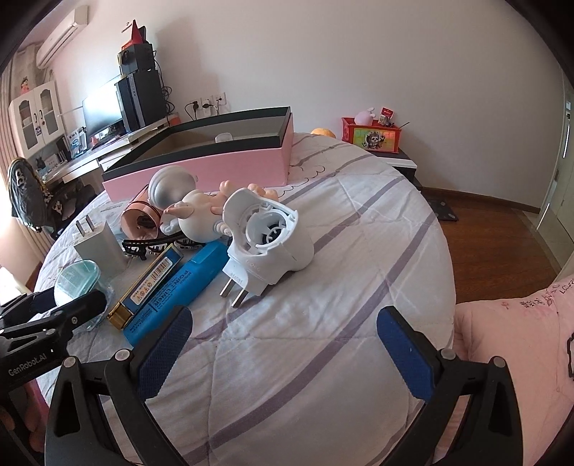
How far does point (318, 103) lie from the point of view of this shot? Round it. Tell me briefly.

Point (318, 103) is at a depth of 46 inches.

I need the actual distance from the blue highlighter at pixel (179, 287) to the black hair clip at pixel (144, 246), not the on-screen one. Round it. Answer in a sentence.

From the blue highlighter at pixel (179, 287) to the black hair clip at pixel (144, 246) it is 3 inches.

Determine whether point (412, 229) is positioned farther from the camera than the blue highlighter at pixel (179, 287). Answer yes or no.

Yes.

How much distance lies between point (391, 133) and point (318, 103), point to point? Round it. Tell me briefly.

Between point (391, 133) and point (318, 103), the distance is 19 inches.

